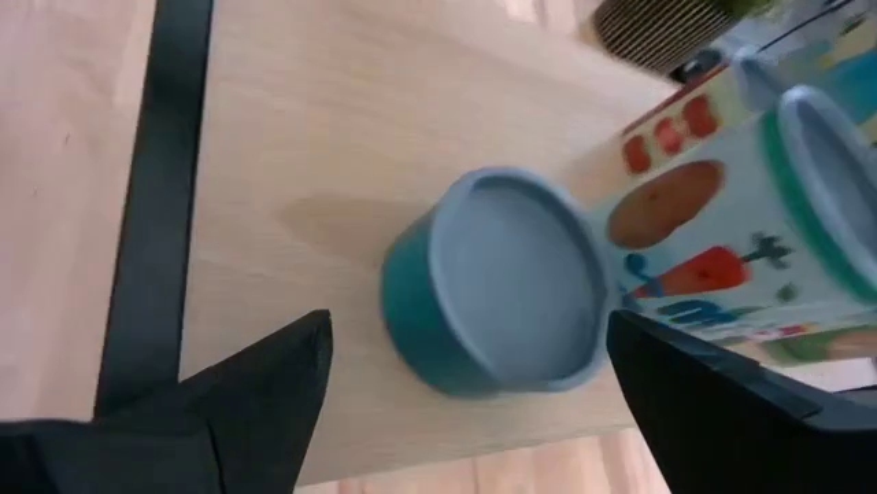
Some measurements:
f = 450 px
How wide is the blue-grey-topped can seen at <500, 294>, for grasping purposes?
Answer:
0.070 meters
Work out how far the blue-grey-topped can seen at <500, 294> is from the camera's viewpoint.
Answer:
0.125 meters
